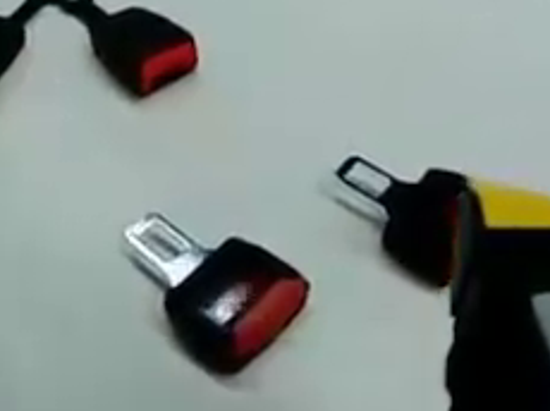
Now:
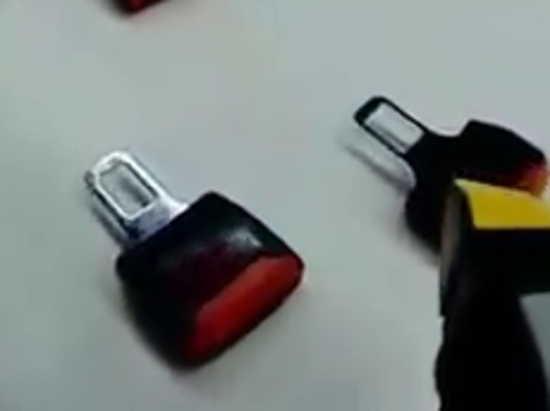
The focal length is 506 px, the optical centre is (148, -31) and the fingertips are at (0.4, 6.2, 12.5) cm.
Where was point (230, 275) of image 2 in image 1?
[256, 297]
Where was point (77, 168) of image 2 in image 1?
[113, 231]
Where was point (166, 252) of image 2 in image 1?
[201, 286]
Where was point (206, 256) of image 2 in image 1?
[235, 285]
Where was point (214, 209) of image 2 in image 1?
[236, 249]
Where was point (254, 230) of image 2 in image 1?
[271, 262]
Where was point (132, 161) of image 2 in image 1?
[162, 222]
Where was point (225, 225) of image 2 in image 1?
[248, 260]
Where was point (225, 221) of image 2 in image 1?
[247, 256]
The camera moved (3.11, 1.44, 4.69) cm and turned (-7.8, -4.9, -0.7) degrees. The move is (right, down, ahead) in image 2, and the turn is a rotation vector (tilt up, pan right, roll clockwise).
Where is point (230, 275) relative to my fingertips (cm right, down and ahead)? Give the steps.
Match in image 1: (256, 297)
Lens distortion: too large to triangulate
Depth: about 13.1 cm
Right of the camera: about 2.5 cm
Down from the camera: about 9.3 cm
Offset = (right, down, depth) - fingertips = (2.5, 9.3, 13.1) - (0.4, 6.2, 12.5) = (2.1, 3.1, 0.6) cm
Between the fingers? no
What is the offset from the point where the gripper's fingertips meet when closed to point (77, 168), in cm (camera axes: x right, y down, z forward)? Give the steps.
Match in image 1: (113, 231)
Lens distortion: large, but it mostly cancels out here
Without the rotation = (113, 231) rotated by (7.8, 4.9, 0.7) degrees = (155, 148)
Shift in x = 155 - 77 = 78 px
Pixels from centre = 155 - 148 = 7 px
Depth = (focal length * move right - pixels from centre * move ahead) / shift = (506 * 3.11 - 7 * 4.69) / 78 = (1573.66 - 32.83) / 78 = 1540.83 / 78 = 19.8 cm
Right of the camera: about -2.9 cm
Down from the camera: about 8.3 cm
Offset = (right, down, depth) - fingertips = (-2.9, 8.3, 19.8) - (0.4, 6.2, 12.5) = (-3.3, 2.1, 7.3) cm
Between the fingers? no
